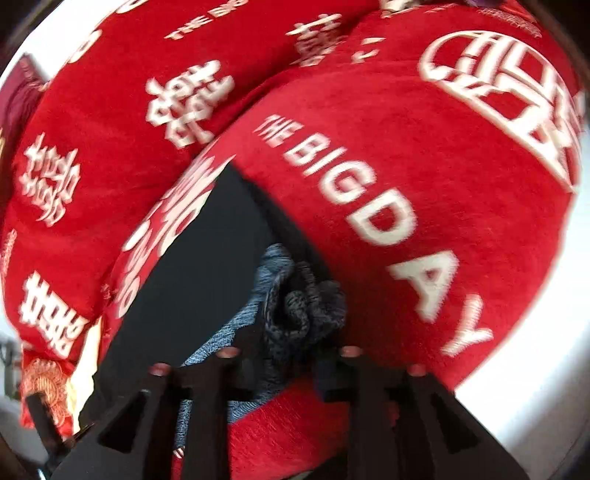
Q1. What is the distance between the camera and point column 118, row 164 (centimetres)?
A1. 32.7 centimeters

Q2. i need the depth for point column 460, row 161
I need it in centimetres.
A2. 10.4 centimeters

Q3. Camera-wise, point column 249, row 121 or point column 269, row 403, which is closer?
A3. Point column 269, row 403

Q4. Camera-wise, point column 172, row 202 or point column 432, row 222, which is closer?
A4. Point column 432, row 222

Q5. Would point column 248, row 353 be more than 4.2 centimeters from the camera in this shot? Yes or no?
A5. Yes

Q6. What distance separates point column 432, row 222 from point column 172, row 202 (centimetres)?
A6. 38.4 centimeters

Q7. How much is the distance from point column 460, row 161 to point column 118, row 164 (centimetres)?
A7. 50.8 centimeters

